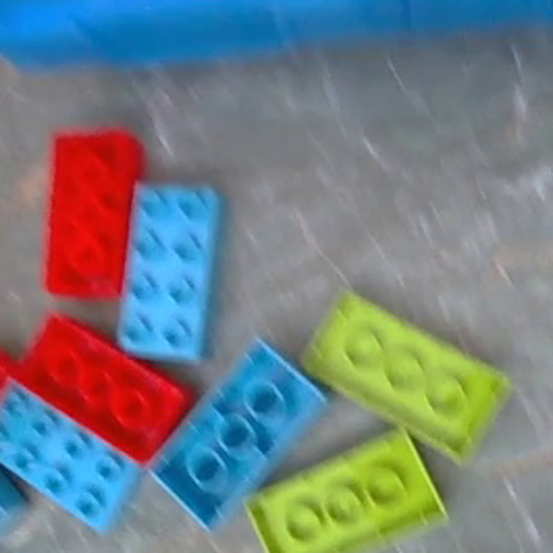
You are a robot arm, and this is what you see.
The lime green lego seen at [437, 393] would fall on which page of a book spread, left or right, if the image is printed as-is?
Answer: right
Which has fewer pixel columns between it and the image's left edge: the studded light blue brick seen at [244, 427] or the red lego seen at [73, 369]?
Answer: the red lego
If the red lego seen at [73, 369] were nudged slightly rightward in the image, would it get farther sideways from the lime green lego seen at [437, 393]?
Answer: no
